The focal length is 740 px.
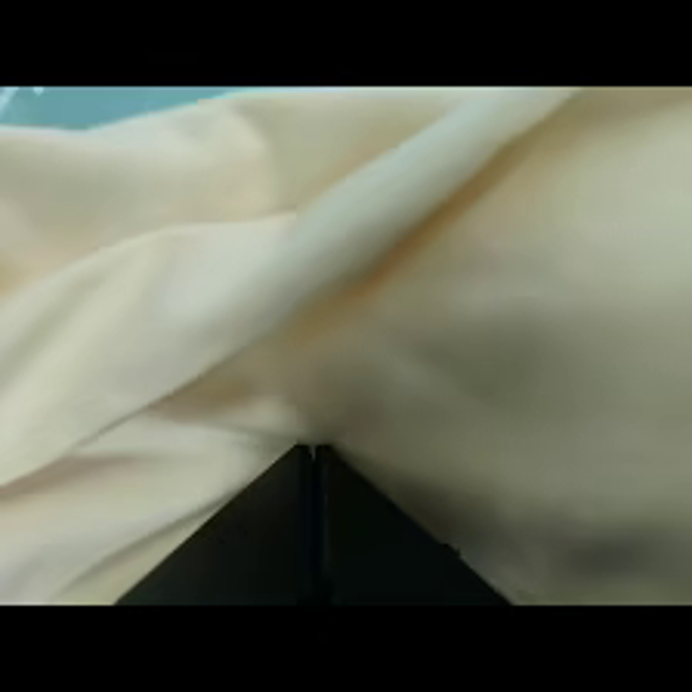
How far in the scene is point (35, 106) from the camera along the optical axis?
0.590 ft

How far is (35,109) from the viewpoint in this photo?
18.0 cm

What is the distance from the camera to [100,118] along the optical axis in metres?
0.192
